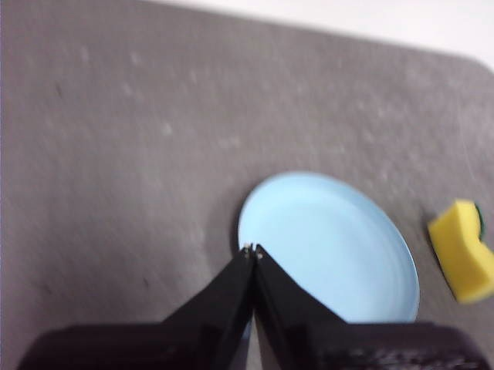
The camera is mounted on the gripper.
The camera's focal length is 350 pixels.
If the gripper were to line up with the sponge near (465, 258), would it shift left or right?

Hmm, right.

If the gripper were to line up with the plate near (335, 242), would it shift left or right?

Hmm, right.

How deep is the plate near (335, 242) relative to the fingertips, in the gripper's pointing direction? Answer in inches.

Something like 9.5 in.

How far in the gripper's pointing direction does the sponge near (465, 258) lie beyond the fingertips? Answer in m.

The sponge near (465, 258) is 0.241 m ahead.

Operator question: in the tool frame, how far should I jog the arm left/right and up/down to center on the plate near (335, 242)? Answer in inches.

Move the gripper 3.7 in right and 5.2 in down.

